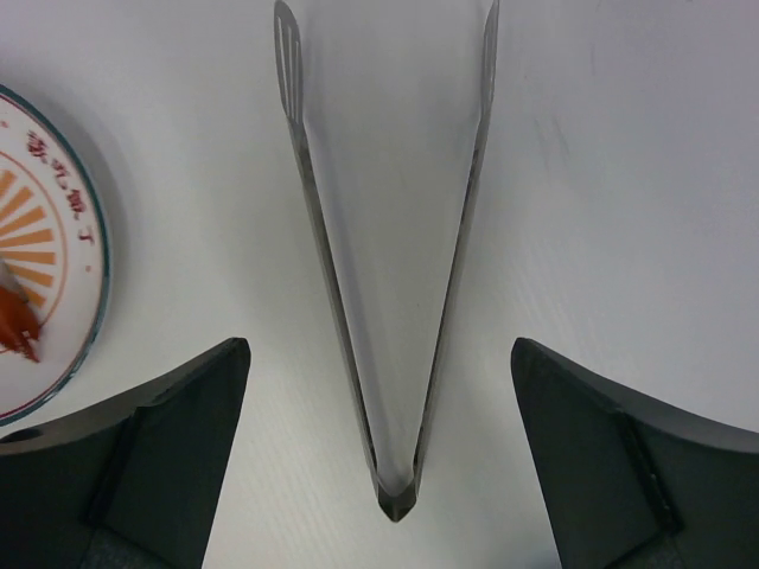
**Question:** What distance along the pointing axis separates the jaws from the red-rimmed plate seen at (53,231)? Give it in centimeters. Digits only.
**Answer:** 11.0

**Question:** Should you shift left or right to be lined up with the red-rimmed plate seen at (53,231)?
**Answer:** left

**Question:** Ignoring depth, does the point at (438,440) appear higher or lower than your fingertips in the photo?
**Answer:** lower

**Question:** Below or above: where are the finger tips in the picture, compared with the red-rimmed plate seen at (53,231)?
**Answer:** below

